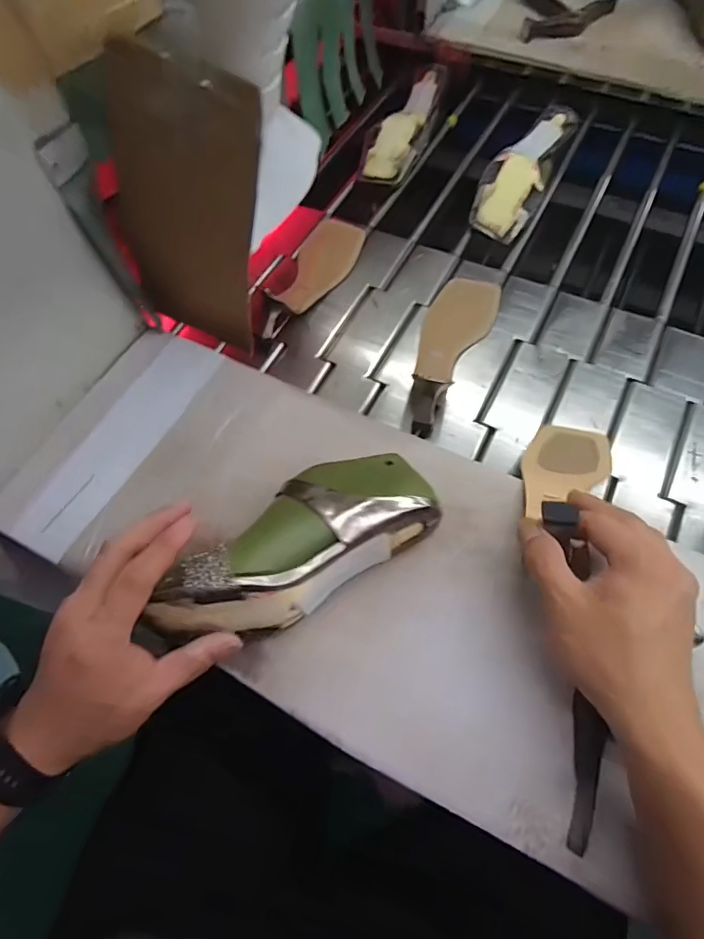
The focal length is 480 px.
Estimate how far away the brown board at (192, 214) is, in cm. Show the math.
Opposite edges: (177, 52), (177, 322)
Real span: about 22.5 cm
Span in pixels = 322 - 52 = 270 px
Distance = focal length * real span / span in pixels = 480 * 22.5 / 270 = 40.0 cm
